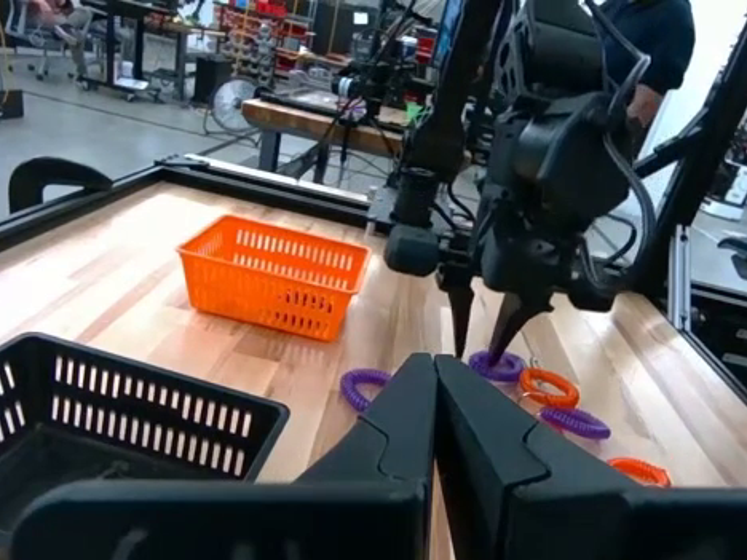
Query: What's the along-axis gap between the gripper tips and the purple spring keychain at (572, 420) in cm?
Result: In the pointing direction, the distance still to close between the jaws and the purple spring keychain at (572, 420) is 24.5 centimeters.
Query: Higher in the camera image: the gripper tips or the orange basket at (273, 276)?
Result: In the camera image, the orange basket at (273, 276) appears higher than the gripper tips.
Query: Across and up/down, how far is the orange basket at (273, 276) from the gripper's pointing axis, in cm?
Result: To line the gripper up with the orange basket at (273, 276) in its own frame, it should move 10.8 centimeters left and 7.5 centimeters down.
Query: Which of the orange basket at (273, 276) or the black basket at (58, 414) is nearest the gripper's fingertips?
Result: From the fingertips, the nearer of the orange basket at (273, 276) and the black basket at (58, 414) is the black basket.
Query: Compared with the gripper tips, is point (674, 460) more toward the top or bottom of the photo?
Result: Point (674, 460) is closer to the bottom edge than the gripper tips.
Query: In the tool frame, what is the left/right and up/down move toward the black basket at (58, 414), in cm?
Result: The in-plane displacement from the gripper axis to the black basket at (58, 414) amounts to 20.2 centimeters left and 11.0 centimeters down.
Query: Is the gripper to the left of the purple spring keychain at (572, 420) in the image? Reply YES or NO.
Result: YES
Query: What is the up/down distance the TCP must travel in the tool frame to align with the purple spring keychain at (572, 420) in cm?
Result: From the hand camera's perspective, the purple spring keychain at (572, 420) is offset from the gripper centerline by 17.4 centimeters down.
